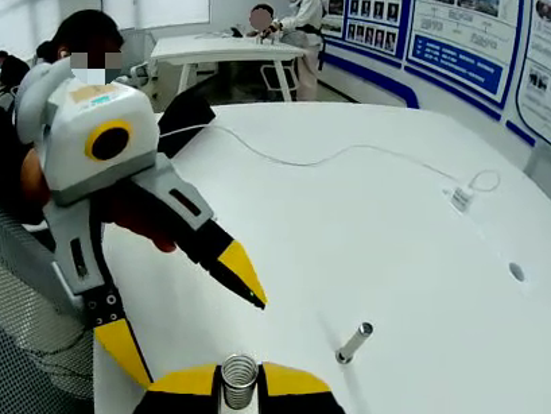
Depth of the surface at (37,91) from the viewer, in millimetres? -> 101
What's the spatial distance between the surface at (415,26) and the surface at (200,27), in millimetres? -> 3179
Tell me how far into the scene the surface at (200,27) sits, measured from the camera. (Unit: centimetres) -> 374.9
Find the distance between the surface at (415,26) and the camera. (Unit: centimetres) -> 211.2
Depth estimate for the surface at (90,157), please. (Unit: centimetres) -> 12.6
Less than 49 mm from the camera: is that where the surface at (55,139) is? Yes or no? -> No
